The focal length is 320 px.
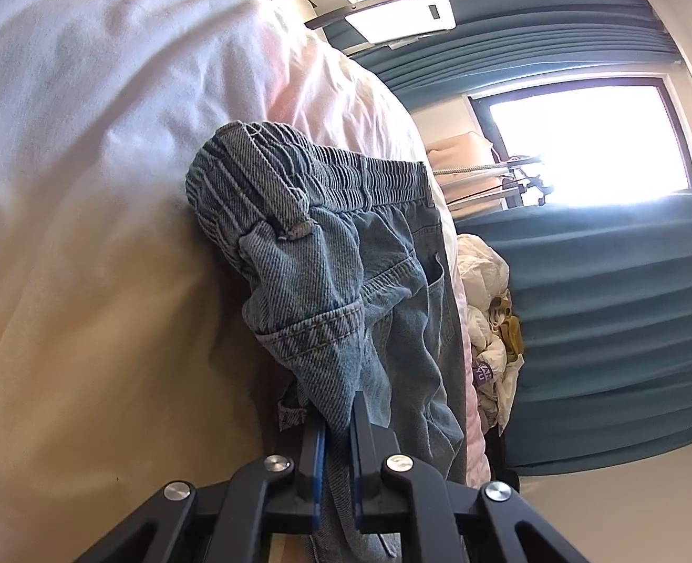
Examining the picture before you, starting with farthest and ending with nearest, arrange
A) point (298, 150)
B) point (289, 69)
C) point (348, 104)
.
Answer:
point (348, 104) → point (289, 69) → point (298, 150)

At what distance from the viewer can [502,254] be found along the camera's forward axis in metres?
1.498

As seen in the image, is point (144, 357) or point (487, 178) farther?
point (487, 178)

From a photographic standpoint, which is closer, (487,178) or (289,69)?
(289,69)

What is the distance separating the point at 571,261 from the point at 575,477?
146.4 centimetres

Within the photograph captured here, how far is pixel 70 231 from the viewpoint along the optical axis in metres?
0.081

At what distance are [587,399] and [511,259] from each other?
98.2 cm

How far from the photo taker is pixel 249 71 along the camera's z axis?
178 mm

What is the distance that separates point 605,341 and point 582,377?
25.1 cm

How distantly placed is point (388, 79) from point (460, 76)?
0.373 meters

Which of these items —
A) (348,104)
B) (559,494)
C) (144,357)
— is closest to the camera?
(144,357)

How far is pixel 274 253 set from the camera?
0.344 feet

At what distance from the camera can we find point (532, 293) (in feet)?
4.868

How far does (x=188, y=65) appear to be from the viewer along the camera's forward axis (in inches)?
5.27

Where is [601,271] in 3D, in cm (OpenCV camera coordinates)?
(131.6, -9.9, 127.5)

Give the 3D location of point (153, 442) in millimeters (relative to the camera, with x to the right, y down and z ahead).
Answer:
(-75, 60, 97)

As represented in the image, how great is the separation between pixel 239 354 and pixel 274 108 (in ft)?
0.570

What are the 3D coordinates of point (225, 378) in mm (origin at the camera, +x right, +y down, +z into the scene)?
(-56, 44, 138)

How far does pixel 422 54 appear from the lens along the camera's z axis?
4.403 feet

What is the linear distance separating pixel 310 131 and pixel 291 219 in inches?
6.73

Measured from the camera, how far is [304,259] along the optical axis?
0.353ft

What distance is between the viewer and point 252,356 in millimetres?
155

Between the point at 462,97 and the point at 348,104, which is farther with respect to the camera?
the point at 462,97
